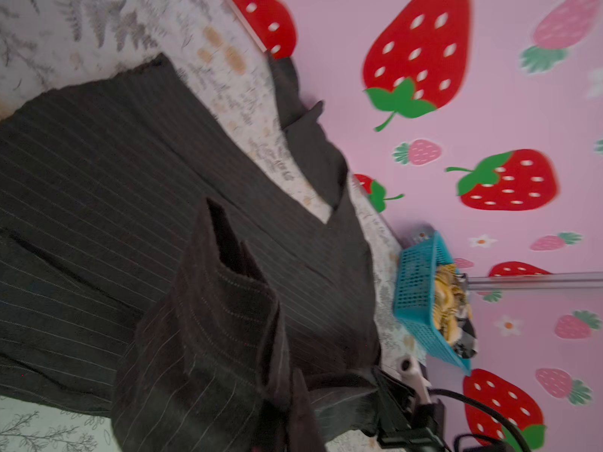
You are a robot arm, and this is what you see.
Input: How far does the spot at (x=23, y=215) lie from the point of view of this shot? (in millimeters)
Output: 197
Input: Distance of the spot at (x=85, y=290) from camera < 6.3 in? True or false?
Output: false
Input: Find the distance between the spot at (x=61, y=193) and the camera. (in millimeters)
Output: 218
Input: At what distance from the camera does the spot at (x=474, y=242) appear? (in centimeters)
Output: 73.9
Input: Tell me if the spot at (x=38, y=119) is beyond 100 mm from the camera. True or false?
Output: true
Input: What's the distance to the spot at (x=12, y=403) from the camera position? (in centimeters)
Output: 17.4
